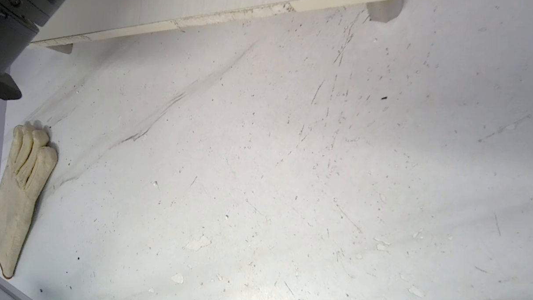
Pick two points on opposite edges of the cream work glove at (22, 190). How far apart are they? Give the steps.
Real span ≈ 25.0 cm
Edge pixels: (1, 269), (39, 129)
Span in the image = √((39 − 1)² + (269 − 129)²) = 145 px
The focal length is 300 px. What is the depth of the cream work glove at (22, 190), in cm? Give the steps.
Depth = focal length × real span / span in the image = 300 × 25.0 / 145 = 51.7 cm
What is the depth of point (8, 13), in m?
0.15
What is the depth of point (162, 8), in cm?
27.6
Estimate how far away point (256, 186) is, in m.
0.29
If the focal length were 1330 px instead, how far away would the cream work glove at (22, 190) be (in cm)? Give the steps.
Depth = focal length × real span / span in the image = 1330 × 25.0 / 145 = 229.3 cm
